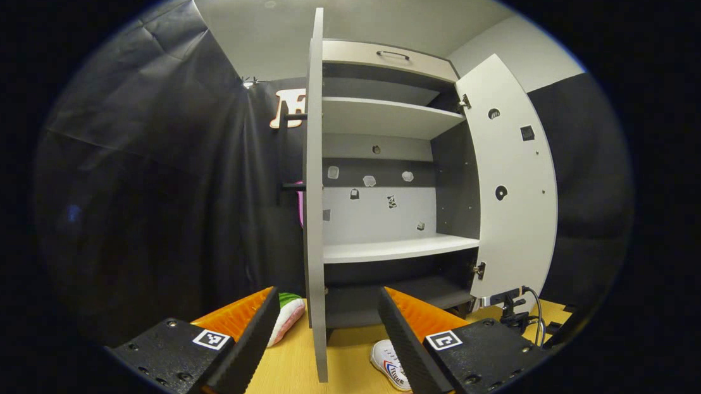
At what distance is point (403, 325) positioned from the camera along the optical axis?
0.304 feet

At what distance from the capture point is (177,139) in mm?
425

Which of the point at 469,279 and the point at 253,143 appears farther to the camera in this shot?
the point at 253,143

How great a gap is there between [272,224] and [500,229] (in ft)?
3.024

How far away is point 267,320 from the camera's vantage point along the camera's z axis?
4.00 inches

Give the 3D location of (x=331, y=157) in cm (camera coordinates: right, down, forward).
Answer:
(-6.9, -17.3, 75.4)

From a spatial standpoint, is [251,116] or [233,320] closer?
[233,320]

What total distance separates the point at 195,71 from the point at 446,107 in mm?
972

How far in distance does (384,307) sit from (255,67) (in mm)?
1363

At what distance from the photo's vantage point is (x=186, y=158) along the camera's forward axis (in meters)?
0.486

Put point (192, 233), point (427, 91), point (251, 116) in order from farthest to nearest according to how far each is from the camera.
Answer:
point (251, 116), point (427, 91), point (192, 233)

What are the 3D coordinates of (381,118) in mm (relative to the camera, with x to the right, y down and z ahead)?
(106, -293, 618)

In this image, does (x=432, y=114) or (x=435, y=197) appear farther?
(x=435, y=197)

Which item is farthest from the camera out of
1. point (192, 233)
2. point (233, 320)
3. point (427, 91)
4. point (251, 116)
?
point (251, 116)

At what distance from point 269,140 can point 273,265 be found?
0.724 meters

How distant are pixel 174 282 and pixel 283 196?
657mm

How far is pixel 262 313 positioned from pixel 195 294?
0.647 m

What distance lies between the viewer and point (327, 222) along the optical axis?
74.2cm

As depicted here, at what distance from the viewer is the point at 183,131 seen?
44.9 cm

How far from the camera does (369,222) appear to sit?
764 millimetres

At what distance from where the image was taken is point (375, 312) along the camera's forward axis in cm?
46.5

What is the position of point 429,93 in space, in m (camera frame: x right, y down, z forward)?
(0.327, -0.462, 0.663)

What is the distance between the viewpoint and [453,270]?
62.7 centimetres
